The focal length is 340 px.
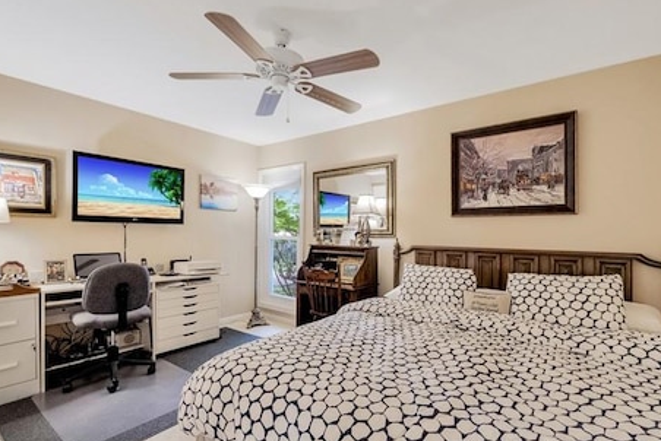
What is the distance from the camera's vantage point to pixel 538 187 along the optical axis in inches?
109

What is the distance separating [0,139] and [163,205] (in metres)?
1.35

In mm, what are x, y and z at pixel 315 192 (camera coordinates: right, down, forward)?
(-180, -325, 4226)

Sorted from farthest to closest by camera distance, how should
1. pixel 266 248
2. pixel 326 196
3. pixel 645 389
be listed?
pixel 266 248 → pixel 326 196 → pixel 645 389

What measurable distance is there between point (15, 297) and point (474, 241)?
3649 millimetres

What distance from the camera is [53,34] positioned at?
2343 millimetres

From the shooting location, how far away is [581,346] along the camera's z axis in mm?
1702

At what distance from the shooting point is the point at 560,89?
273cm

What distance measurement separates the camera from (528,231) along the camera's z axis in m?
2.78

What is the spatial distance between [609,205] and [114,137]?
14.5ft

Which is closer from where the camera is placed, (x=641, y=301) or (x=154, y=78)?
(x=641, y=301)

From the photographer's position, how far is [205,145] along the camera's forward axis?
432 centimetres

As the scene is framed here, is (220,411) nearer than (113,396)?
Yes

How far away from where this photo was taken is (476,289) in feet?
8.55

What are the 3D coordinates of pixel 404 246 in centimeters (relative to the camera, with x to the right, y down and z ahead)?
(77, 28, 346)

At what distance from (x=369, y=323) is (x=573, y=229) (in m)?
1.79

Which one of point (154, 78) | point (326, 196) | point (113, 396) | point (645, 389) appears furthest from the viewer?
point (326, 196)

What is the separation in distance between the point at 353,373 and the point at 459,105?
2747 millimetres

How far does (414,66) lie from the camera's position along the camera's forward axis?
264 centimetres

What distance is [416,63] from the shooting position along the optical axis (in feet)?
8.51

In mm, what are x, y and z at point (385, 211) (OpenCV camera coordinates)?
(591, -80, 3619)

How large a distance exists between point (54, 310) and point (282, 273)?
2.51 meters

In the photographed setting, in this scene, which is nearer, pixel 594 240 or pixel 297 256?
pixel 594 240
